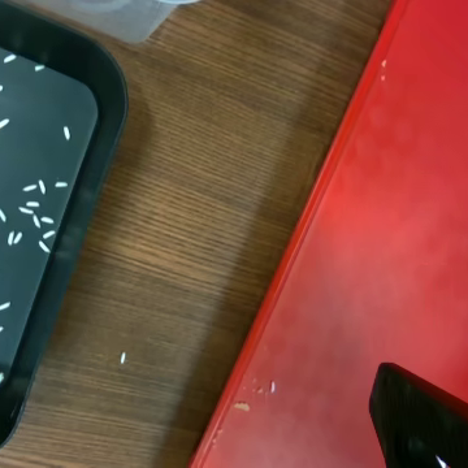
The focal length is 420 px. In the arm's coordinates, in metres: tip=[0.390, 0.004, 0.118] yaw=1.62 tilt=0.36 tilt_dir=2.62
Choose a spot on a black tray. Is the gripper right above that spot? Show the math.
Black tray: at (90, 195)
Going straight down, the gripper lands at: (121, 263)
Gap right in the image ≈ -0.015 m
Gap up in the image ≈ 0.036 m
Image right, in the arm's axes = (cos(yaw), sin(yaw)) = (cos(1.62), sin(1.62)) = (-0.049, 0.999)
Image up, in the arm's axes = (-sin(yaw), cos(yaw)) = (-0.999, -0.049)
Move = gap right × image right + gap up × image up = -0.015 × (-0.049, 0.999) + 0.036 × (-0.999, -0.049) = (-0.035, -0.017) m
New position = tip + move = (0.390, 0.004) + (-0.035, -0.017) = (0.355, -0.013) m
Length of the move = √((-0.035)² + (-0.017)²) = 0.039 m
Lined up (within 0.02 m)? 0.039 ≥ 0.02, so no
